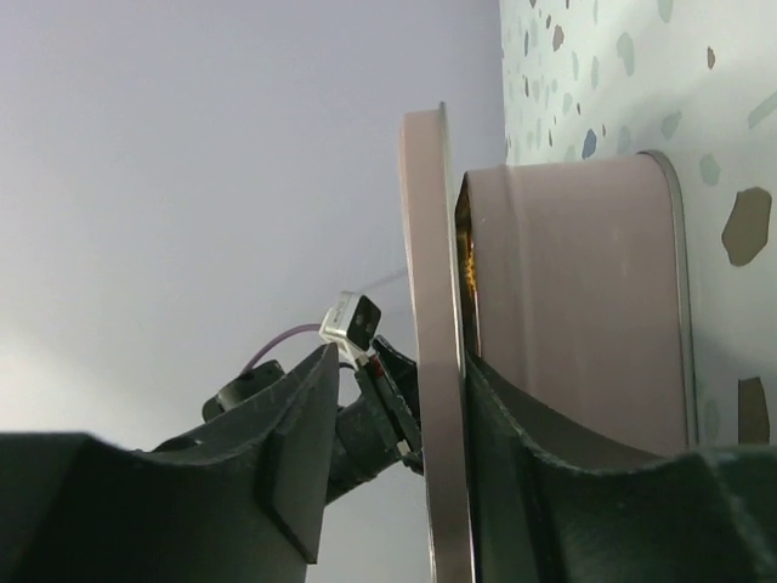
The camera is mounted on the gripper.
1. On which side, left or right, of the fingers is the lid at x=434, y=364?
right
